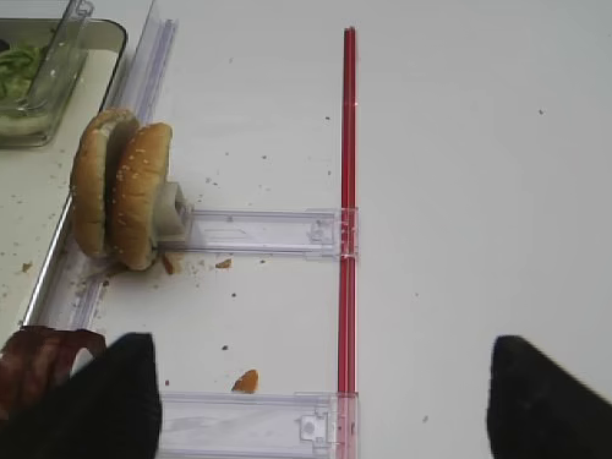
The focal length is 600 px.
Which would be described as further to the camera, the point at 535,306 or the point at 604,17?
the point at 604,17

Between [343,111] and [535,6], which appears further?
[535,6]

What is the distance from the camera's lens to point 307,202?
0.43 metres

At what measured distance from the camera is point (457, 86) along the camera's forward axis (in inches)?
19.55

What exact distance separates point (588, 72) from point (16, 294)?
1.547 ft

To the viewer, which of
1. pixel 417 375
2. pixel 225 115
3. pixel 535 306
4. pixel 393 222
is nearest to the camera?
pixel 417 375

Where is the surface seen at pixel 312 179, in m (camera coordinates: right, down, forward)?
(0.005, -0.037, 0.440)

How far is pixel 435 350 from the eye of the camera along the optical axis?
0.36 meters

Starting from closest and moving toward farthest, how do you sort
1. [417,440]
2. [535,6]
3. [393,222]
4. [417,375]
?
[417,440] → [417,375] → [393,222] → [535,6]

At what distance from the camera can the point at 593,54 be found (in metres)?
0.52

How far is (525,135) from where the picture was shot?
1.516 ft

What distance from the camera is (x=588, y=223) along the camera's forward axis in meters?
0.41

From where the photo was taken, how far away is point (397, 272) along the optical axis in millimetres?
392

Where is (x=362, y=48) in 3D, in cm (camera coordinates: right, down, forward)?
(5.1, -16.1, 52.8)

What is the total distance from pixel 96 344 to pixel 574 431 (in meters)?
0.28

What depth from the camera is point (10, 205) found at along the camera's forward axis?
16.87 inches

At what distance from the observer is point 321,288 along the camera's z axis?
1.268 ft

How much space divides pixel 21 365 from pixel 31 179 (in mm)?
190

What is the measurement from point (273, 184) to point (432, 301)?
0.14m

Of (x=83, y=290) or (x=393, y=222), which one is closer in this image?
(x=83, y=290)

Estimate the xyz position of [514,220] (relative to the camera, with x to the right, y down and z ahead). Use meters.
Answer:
(0.146, -0.006, 0.414)

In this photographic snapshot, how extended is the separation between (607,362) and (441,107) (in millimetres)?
231

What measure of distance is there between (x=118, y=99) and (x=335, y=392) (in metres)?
0.30
